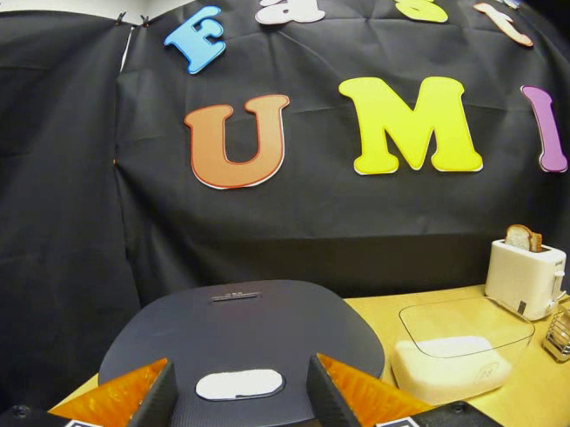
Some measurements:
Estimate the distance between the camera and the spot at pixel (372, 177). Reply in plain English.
Around 62.2 cm.
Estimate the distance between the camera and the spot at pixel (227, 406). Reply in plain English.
Around 10.7 cm.
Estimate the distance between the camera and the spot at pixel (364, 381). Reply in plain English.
Around 10.3 cm.
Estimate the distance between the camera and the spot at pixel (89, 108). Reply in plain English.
Around 71.0 cm.
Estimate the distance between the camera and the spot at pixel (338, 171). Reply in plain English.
Around 64.5 cm.
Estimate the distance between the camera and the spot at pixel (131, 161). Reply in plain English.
Around 78.3 cm.
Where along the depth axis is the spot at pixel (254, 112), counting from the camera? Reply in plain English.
It's roughly 71.5 cm from the lens.
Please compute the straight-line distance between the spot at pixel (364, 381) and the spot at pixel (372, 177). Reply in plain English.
roughly 57.5 cm
